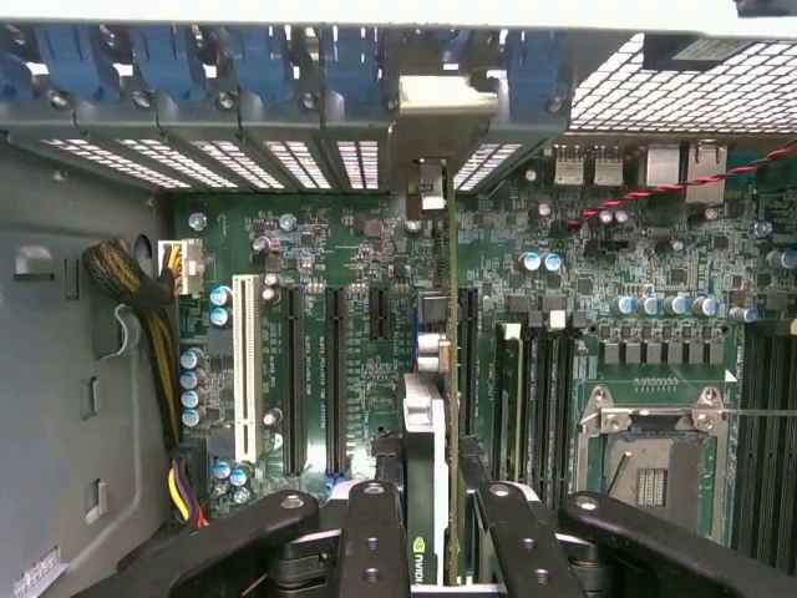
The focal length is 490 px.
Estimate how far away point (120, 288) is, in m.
0.162
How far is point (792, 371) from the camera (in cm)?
23.7
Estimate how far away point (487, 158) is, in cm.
15.5
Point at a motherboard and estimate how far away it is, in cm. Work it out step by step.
Pixel: (604, 323)
Opposite edges: (179, 324), (744, 354)
Size in the image = sqrt((744 - 179)^2 + (354 - 324)^2) = 566 px
Physical size ≈ 27.5 cm
Depth = focal length * physical size / size in the image = 490 * 27.5 / 566 = 23.8 cm
